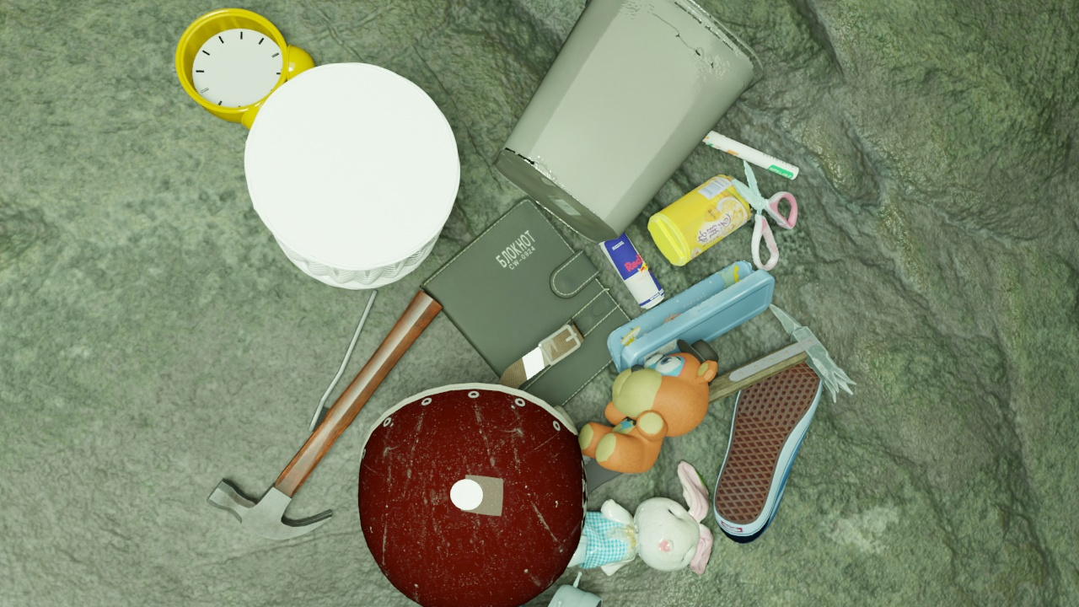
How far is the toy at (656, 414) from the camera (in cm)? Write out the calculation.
Edge pixels: (585, 456), (709, 345)
True span across the line of sight ≈ 17.4 cm
Span in the image = √((709 − 585)² + (456 − 345)²) = 166 px
Focal length ≈ 770 px
Distance from the camera = focal length × true span / span in the image = 770 × 17.4 / 166 = 80.7 cm
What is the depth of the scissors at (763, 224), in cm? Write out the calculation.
Edge pixels: (743, 159), (773, 268)
True span across the line of sight ≈ 12.8 cm
Span in the image = √((773 − 743)² + (268 − 159)²) = 113 px
Distance from the camera = focal length × true span / span in the image = 770 × 12.8 / 113 = 87.2 cm
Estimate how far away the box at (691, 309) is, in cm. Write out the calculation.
Edge pixels: (614, 364), (771, 275)
True span across the line of sight ≈ 20.8 cm
Span in the image = √((771 − 614)² + (364 − 275)²) = 180 px
Distance from the camera = focal length × true span / span in the image = 770 × 20.8 / 180 = 89.0 cm
